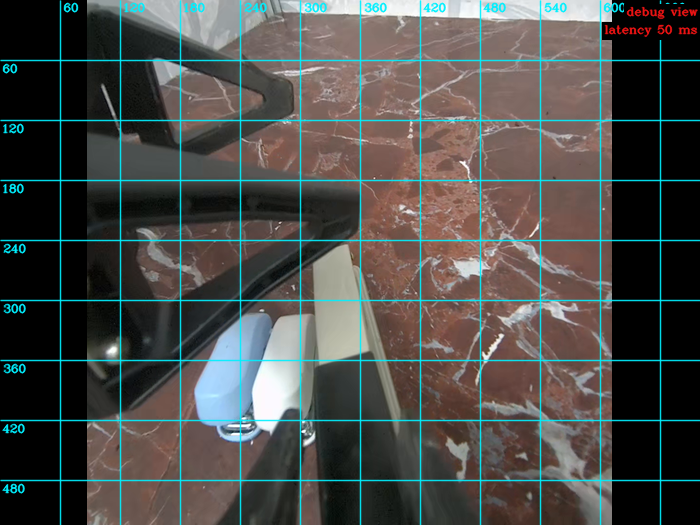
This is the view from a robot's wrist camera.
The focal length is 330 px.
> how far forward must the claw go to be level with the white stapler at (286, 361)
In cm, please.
around 5.7 cm
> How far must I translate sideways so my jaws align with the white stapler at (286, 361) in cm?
left 2.8 cm
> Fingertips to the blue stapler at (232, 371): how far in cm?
around 8.8 cm
